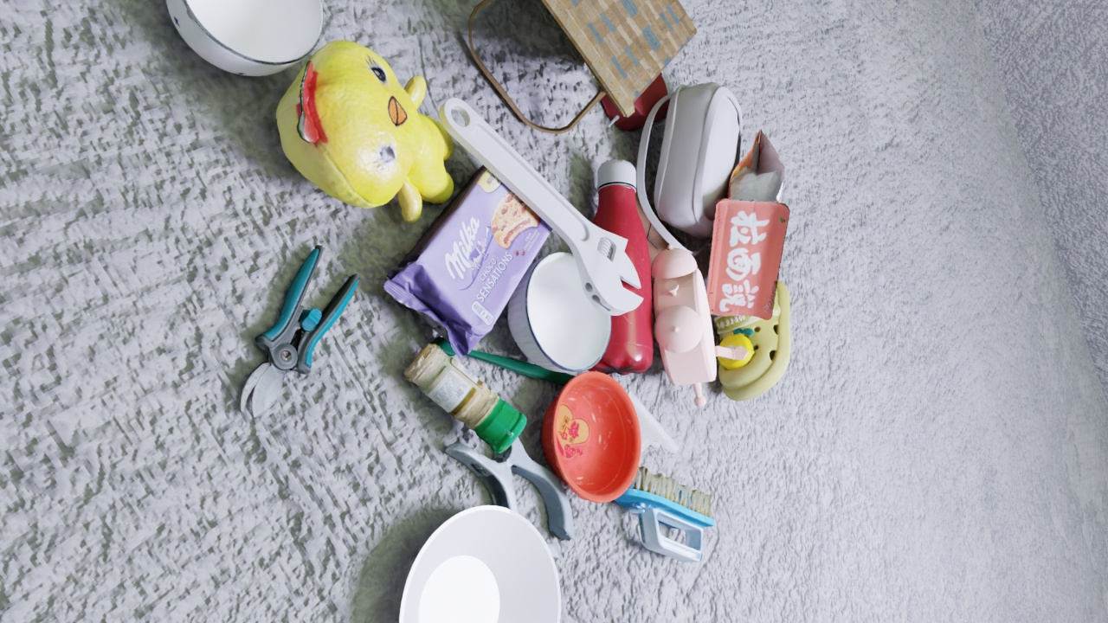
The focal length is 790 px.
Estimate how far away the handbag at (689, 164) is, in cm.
101.2
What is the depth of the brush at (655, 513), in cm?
85.7
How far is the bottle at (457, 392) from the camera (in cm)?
69.1
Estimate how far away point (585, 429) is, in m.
0.782
